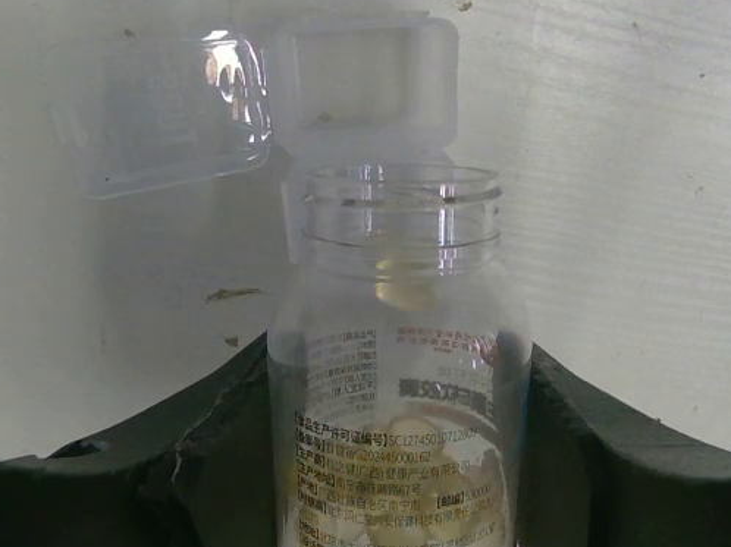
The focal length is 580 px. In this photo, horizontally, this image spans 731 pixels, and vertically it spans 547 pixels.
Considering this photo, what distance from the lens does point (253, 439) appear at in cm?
10.2

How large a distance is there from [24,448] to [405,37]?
0.562 feet

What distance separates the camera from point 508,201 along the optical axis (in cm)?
15.7

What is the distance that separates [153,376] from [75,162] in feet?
0.22

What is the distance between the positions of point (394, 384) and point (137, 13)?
0.10 meters

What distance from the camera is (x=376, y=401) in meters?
0.09

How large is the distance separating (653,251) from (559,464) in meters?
0.11

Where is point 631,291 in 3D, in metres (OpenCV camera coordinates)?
(0.083, 0.005, 0.174)

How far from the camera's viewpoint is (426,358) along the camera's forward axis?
9.2 centimetres

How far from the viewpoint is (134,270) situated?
0.16 meters

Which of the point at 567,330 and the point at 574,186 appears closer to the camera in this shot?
the point at 574,186

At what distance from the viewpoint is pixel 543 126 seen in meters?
0.15

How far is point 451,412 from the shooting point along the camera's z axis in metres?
0.09

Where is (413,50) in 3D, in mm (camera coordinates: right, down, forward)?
(12, -54, 137)

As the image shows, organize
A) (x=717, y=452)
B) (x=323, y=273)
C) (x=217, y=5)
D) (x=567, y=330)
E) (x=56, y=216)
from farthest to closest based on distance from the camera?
(x=567, y=330)
(x=56, y=216)
(x=217, y=5)
(x=323, y=273)
(x=717, y=452)

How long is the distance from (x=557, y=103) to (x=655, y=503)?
0.379 ft

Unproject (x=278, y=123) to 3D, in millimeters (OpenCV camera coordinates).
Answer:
(-21, -37, 144)

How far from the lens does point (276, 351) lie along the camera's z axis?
109 mm

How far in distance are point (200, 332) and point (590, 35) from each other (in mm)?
133

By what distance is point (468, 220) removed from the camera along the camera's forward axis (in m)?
0.09

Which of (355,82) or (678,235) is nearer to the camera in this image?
(355,82)

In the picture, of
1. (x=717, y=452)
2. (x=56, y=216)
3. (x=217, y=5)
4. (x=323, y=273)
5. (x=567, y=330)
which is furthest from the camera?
(x=567, y=330)

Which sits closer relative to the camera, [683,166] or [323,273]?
[323,273]
